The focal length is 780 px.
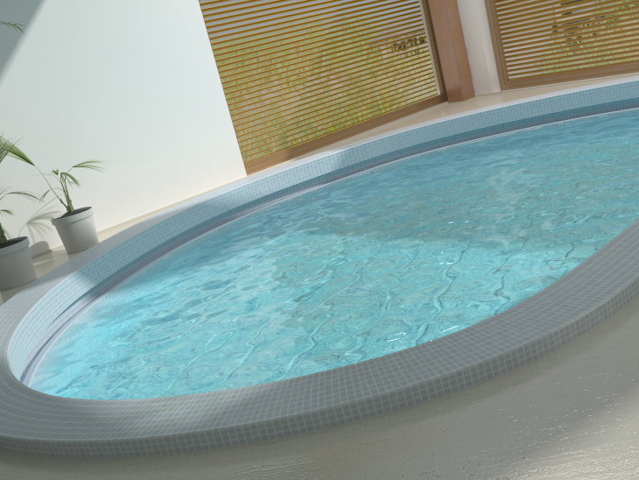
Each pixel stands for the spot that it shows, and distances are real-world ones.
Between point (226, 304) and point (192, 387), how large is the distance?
139 centimetres

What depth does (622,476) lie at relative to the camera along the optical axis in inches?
87.9

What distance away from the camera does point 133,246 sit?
735 centimetres

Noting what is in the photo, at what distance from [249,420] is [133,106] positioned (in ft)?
20.6

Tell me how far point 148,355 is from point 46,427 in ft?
5.32

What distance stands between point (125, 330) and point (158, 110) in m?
3.80

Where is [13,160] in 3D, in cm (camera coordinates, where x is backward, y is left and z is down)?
(-783, 304, -79)

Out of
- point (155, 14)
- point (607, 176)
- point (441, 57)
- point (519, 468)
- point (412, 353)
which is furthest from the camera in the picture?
point (441, 57)

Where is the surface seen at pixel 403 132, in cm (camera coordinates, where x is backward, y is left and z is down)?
(-969, -106, -134)

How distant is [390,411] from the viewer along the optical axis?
297cm

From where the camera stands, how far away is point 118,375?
4.85 m

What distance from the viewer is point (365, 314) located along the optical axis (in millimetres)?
4785

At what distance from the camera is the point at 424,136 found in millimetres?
9739

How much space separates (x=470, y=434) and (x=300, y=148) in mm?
8012

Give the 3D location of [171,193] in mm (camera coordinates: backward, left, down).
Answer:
(-8981, 1700, -536)

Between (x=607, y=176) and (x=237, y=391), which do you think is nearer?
(x=237, y=391)

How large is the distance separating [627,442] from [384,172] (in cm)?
699

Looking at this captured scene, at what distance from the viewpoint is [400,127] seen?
421 inches

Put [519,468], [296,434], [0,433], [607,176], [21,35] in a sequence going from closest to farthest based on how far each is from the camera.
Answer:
[519,468] < [296,434] < [0,433] < [607,176] < [21,35]

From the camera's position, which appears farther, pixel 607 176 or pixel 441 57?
pixel 441 57

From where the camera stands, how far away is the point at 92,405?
3.57 meters

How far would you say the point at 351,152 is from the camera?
9.46 meters
